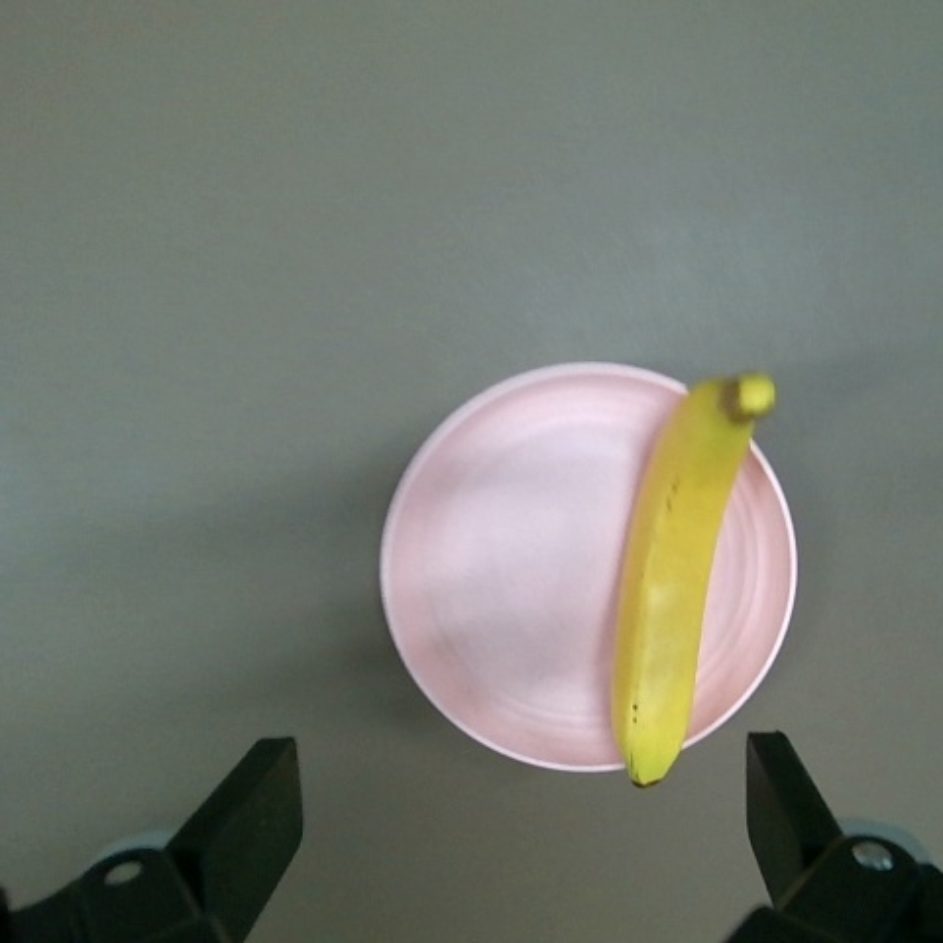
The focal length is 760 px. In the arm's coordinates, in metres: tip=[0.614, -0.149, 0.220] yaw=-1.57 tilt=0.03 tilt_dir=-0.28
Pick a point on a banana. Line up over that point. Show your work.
Banana: at (678, 578)
Spot straight below the gripper: (545, 557)
Offset right in the picture: about 0.060 m
Offset up in the picture: about -0.003 m
Picture right, in the arm's axes = (cos(yaw), sin(yaw)) = (cos(-1.57), sin(-1.57)) = (0.001, -1.000)
Picture up, in the arm's axes = (-sin(yaw), cos(yaw)) = (1.000, 0.001)
Move = offset right * picture right + offset up * picture up = 0.060 * (0.001, -1.000) + (-0.003) * (1.000, 0.001) = (-0.003, -0.060) m
Goal = tip + move = (0.614, -0.149) + (-0.003, -0.060) = (0.611, -0.209) m
Distance to move = sqrt((-0.003)^2 + (-0.060)^2) = 0.060 m
Lined up to begin with (within 0.02 m)? 0.060 >= 0.02, so no
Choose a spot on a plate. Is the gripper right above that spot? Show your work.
Plate: at (501, 570)
Spot straight below the gripper: (545, 557)
Offset right in the picture: about -0.022 m
Offset up in the picture: about -0.006 m
Picture right, in the arm's axes = (cos(yaw), sin(yaw)) = (cos(-1.57), sin(-1.57)) = (0.001, -1.000)
Picture up, in the arm's axes = (-sin(yaw), cos(yaw)) = (1.000, 0.001)
Move = offset right * picture right + offset up * picture up = -0.022 * (0.001, -1.000) + (-0.006) * (1.000, 0.001) = (-0.006, 0.022) m
Goal = tip + move = (0.614, -0.149) + (-0.006, 0.022) = (0.608, -0.127) m
Distance to move = sqrt((-0.006)^2 + 0.022^2) = 0.023 m
Lined up (within 0.02 m)? 0.023 >= 0.02, so no
